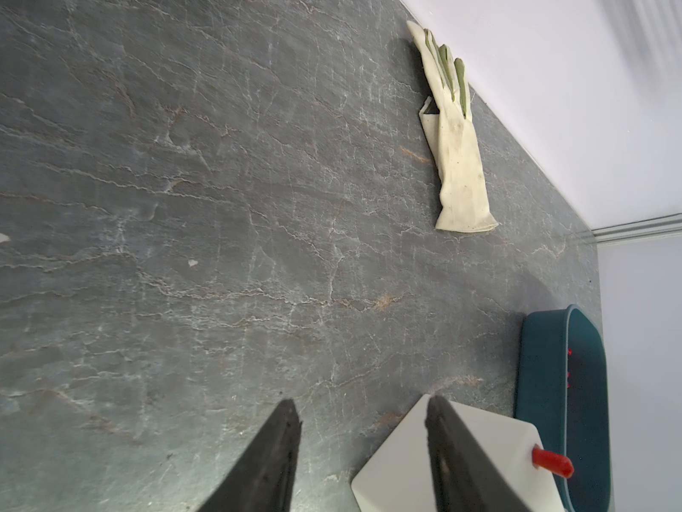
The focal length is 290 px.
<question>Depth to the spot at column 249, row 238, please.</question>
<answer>8.7 inches</answer>
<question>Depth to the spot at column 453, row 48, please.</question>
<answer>16.6 inches</answer>
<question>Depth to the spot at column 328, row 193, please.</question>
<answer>10.4 inches</answer>
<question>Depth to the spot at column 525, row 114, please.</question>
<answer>19.4 inches</answer>
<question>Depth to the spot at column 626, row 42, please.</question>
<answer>14.7 inches</answer>
